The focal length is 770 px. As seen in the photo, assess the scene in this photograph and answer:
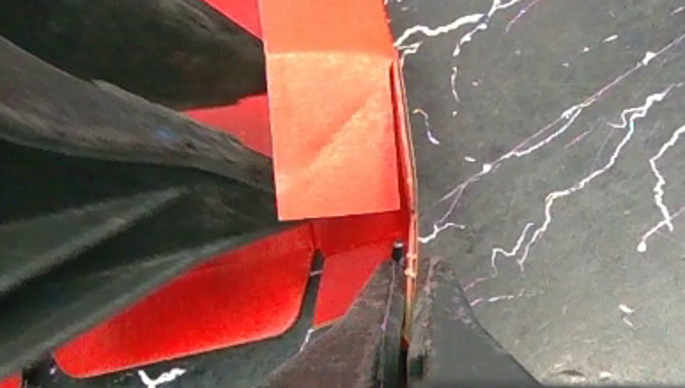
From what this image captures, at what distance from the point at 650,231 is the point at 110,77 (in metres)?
0.139

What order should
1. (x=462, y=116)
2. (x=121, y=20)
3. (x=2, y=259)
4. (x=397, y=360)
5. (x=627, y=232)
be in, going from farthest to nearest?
(x=462, y=116)
(x=627, y=232)
(x=121, y=20)
(x=2, y=259)
(x=397, y=360)

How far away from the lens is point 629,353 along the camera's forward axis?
7.30 inches

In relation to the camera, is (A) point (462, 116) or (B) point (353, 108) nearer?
(B) point (353, 108)

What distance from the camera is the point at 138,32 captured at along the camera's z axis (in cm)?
17.1

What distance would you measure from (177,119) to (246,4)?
11.8cm

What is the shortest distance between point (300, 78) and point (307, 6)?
1.5 cm

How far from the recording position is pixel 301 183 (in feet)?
0.443

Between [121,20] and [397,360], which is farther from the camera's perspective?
[121,20]

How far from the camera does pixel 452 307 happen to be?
11.2 cm

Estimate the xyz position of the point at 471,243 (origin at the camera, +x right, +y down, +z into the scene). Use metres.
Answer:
(0.035, 0.013, 0.206)

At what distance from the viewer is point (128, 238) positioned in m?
0.151

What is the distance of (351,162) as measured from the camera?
0.135 meters

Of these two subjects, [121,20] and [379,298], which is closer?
[379,298]

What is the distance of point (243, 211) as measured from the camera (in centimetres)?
15.9

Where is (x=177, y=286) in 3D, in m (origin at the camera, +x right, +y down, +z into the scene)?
(-0.043, 0.025, 0.215)

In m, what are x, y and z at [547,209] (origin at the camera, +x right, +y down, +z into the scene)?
(0.056, 0.004, 0.205)

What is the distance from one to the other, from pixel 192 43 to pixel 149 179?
0.154 ft

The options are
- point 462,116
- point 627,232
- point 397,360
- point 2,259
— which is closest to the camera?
point 397,360

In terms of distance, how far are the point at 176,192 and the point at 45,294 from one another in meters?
0.032

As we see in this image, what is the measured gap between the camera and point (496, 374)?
0.278ft

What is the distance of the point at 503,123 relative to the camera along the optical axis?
0.715 feet

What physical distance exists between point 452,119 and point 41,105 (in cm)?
13.0
